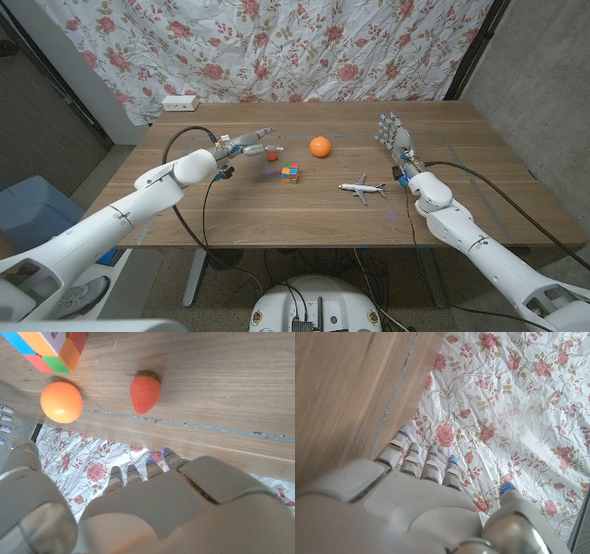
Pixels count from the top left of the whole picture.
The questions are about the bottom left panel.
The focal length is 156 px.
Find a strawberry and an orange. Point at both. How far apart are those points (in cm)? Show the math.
Strawberry: at (145, 393), depth ~ 19.4 cm
Orange: at (62, 401), depth ~ 27.7 cm
Difference in the image plane ~ 13.8 cm
Depth difference = 27.7 - 19.4 = 8.3 cm
Distance = sqrt(difference in the image plane**2 + depth difference**2) = sqrt(13.8**2 + 8.3**2) = 16.1 cm
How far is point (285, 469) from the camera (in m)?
0.347
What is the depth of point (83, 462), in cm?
71.9
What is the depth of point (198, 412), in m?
0.249
